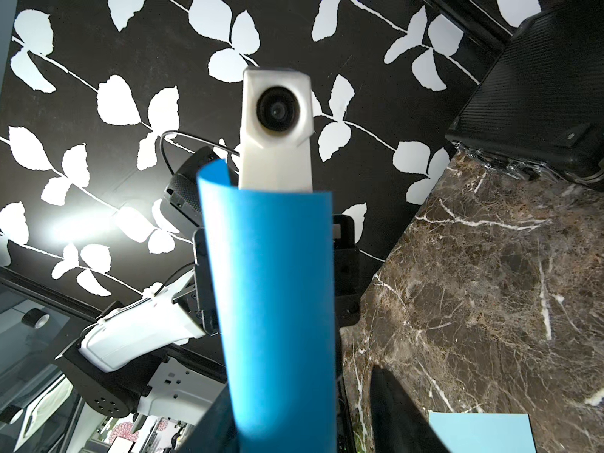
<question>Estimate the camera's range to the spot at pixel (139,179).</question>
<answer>62.5 centimetres.</answer>
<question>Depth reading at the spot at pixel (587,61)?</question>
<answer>28.1 centimetres.</answer>
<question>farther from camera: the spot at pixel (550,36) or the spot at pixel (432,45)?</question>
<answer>The spot at pixel (432,45).</answer>
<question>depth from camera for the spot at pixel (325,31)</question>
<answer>54.3 centimetres.</answer>
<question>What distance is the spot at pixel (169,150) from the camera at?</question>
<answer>60.9 centimetres.</answer>
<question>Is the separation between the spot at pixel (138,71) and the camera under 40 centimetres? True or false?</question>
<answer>False.</answer>
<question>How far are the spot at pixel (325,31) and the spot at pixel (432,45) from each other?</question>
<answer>23.0 centimetres.</answer>
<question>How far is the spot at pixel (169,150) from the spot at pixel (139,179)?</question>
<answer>10.0 centimetres.</answer>
